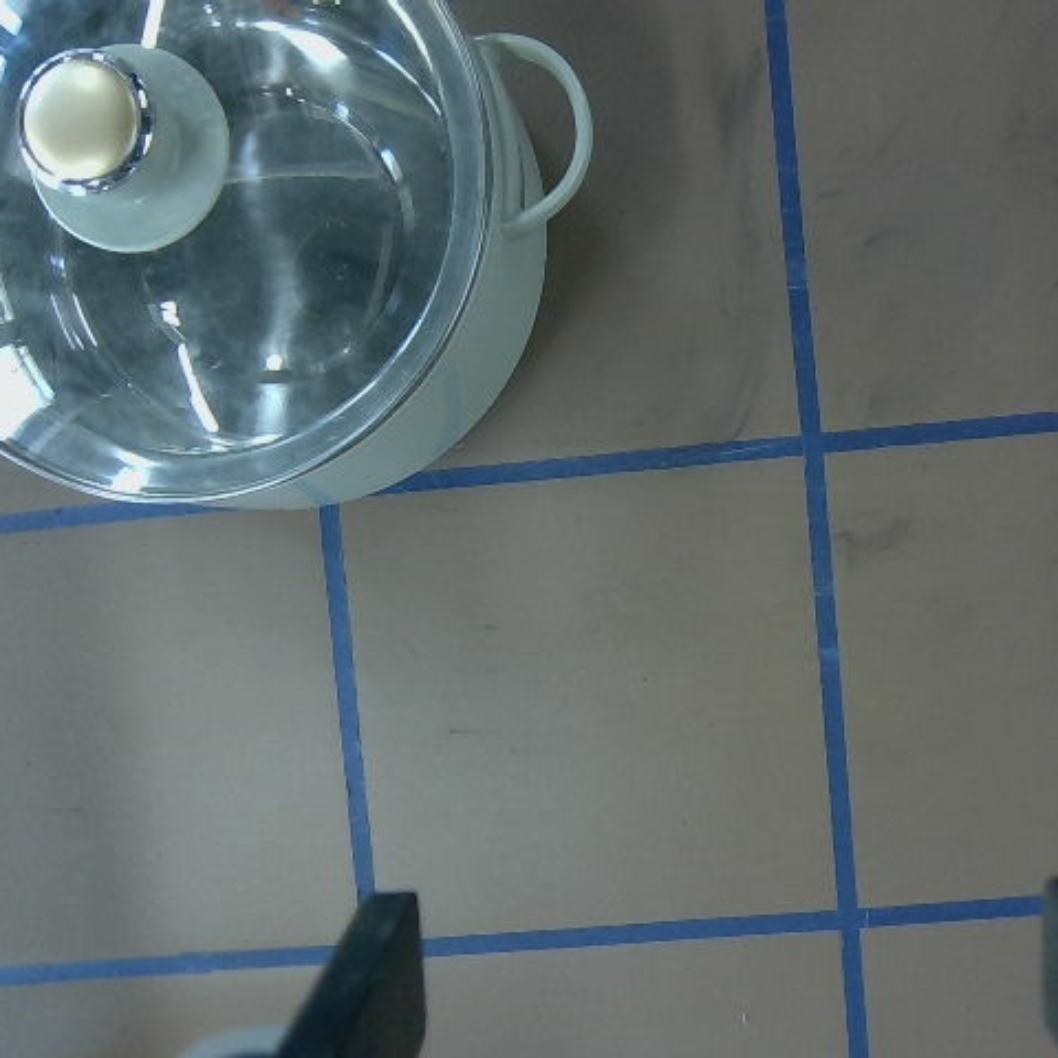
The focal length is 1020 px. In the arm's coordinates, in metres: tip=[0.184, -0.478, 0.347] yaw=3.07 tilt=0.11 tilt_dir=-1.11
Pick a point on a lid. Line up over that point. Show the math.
Lid: at (126, 285)
Spot straight below the gripper: (715, 647)
Error right in the picture: about -0.254 m
Error up in the picture: about 0.170 m
Picture right, in the arm's axes = (cos(yaw), sin(yaw)) = (cos(3.07), sin(3.07)) = (-0.997, 0.072)
Picture up, in the arm's axes = (-sin(yaw), cos(yaw)) = (-0.072, -0.997)
Move = error right * picture right + error up * picture up = -0.254 * (-0.997, 0.072) + 0.170 * (-0.072, -0.997) = (0.241, -0.188) m
Target = tip + move = (0.184, -0.478) + (0.241, -0.188) = (0.425, -0.666) m
Length of the move = sqrt(0.241^2 + (-0.188)^2) = 0.306 m
Lined up already (within 0.02 m)? 0.306 >= 0.02, so no
